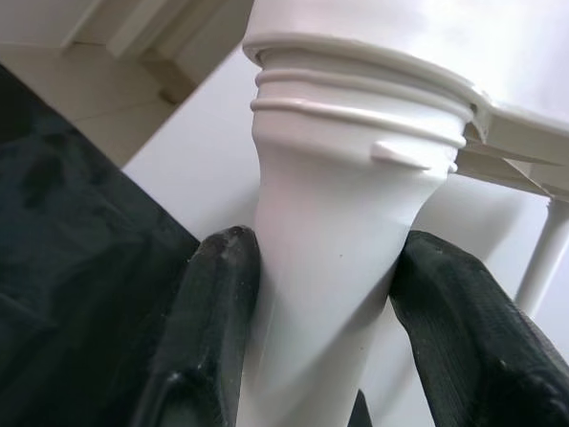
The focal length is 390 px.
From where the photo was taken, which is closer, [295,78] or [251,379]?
[295,78]

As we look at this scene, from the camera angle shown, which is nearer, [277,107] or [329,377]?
[277,107]

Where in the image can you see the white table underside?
(515, 130)

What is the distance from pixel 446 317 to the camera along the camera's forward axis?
6.7 centimetres

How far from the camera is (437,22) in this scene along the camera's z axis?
0.197 feet

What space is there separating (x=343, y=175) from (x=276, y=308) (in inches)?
1.36

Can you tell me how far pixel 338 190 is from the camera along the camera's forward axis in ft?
0.23

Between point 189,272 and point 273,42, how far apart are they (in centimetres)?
4.4

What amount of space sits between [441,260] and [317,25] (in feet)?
0.16

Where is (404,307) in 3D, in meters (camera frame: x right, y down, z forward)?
(0.027, 0.021, 0.085)

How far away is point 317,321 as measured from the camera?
0.08 metres

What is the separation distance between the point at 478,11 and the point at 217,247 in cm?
6.3

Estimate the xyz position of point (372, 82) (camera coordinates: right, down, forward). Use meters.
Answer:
(0.014, -0.021, 0.062)

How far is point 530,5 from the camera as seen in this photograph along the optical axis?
0.07 meters

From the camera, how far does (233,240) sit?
3.22 inches

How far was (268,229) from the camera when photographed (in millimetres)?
83

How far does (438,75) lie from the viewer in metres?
0.06

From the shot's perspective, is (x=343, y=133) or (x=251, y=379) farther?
(x=251, y=379)
